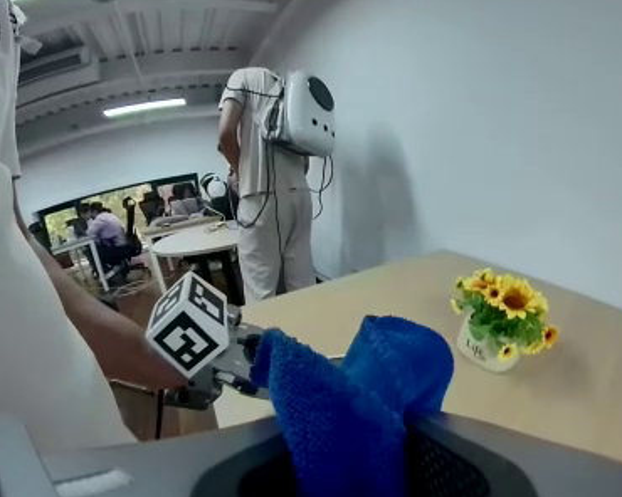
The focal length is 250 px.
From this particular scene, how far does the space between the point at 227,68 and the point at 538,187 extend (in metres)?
4.180

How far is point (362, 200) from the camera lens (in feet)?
5.161

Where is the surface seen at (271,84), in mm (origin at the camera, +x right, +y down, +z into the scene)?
(-221, -805, 1207)

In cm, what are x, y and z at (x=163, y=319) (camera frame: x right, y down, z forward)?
(-14.9, 6.6, 24.2)

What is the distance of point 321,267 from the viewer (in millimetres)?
2292

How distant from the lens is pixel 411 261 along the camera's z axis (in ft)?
3.101

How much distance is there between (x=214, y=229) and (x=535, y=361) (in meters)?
1.992

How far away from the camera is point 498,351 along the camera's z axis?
33.7 cm

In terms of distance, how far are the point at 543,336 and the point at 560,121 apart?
0.724 meters

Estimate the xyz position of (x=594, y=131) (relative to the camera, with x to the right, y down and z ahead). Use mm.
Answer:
(765, -385, 426)

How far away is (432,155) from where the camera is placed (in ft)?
3.341

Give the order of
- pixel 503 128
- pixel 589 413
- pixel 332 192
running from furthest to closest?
pixel 332 192
pixel 503 128
pixel 589 413

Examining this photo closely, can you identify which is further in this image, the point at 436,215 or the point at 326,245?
the point at 326,245

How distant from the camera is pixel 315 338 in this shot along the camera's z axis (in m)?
0.548

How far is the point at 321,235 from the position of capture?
2179 mm

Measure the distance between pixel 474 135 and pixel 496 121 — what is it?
0.102m

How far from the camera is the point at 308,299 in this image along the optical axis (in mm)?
733

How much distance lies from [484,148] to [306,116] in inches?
30.40

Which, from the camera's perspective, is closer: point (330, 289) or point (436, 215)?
point (330, 289)

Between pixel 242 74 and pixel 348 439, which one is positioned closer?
pixel 348 439

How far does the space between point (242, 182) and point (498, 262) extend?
119.5 cm

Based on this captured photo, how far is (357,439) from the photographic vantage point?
65 mm

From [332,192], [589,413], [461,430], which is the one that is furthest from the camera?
[332,192]
